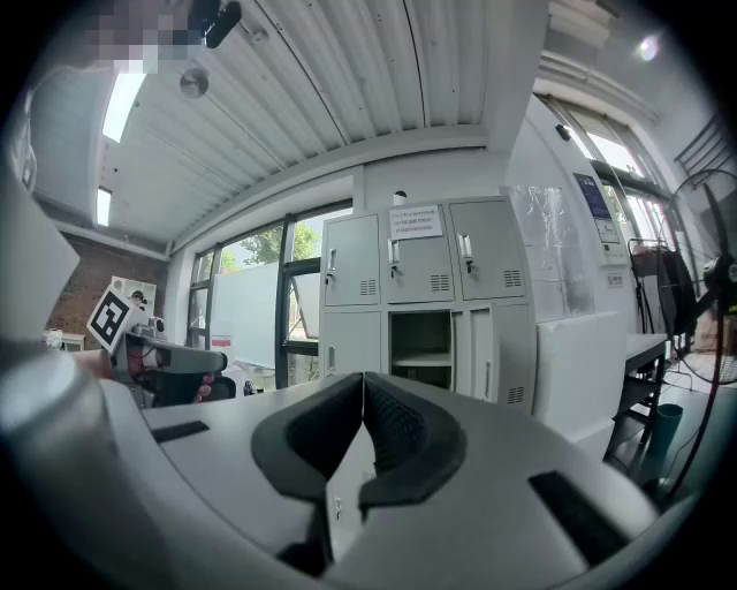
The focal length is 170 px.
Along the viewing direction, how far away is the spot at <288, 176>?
Approximately 5.0 ft.
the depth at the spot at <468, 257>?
Somewhere near 2.0 ft.
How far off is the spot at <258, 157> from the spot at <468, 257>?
~7.0 ft
